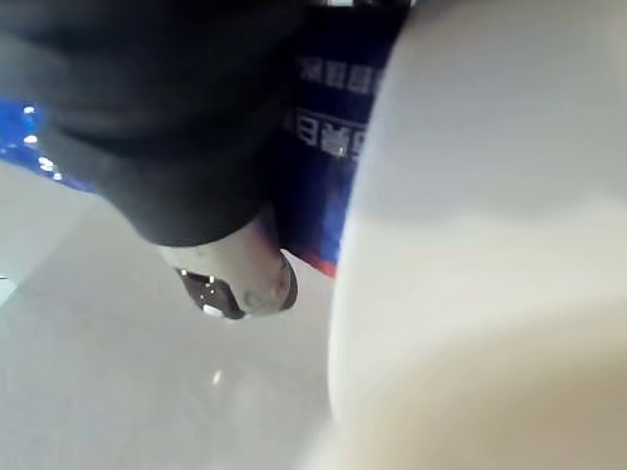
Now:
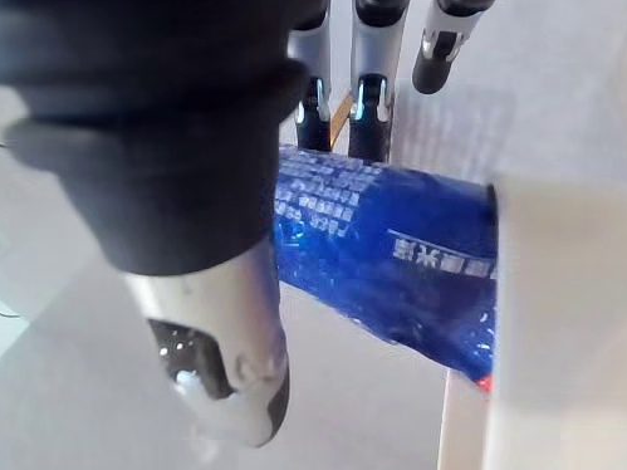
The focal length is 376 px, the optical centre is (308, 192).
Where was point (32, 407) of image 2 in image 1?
[11, 369]
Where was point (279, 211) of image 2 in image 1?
hidden
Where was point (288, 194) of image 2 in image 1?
hidden
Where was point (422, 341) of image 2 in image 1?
on the gripper
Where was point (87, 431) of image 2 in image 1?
[68, 391]
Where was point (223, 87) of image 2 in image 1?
on the gripper
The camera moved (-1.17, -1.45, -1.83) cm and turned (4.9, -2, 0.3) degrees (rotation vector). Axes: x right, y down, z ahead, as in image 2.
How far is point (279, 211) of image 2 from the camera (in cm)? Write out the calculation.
In image 1: hidden, so can't triangulate
Estimated depth ≈ 11.8 cm
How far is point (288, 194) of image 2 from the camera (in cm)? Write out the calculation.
In image 1: hidden, so can't triangulate
Estimated depth ≈ 11.9 cm
